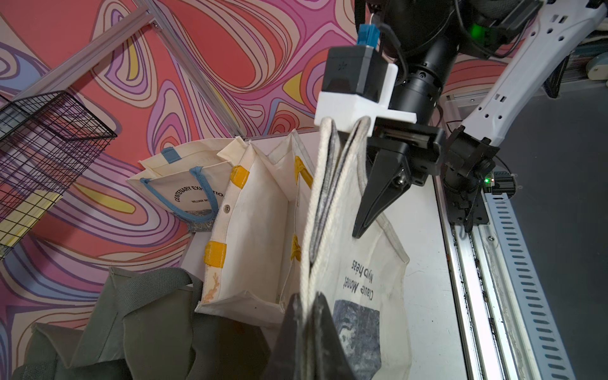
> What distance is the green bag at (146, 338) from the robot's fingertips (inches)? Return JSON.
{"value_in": 11.1}
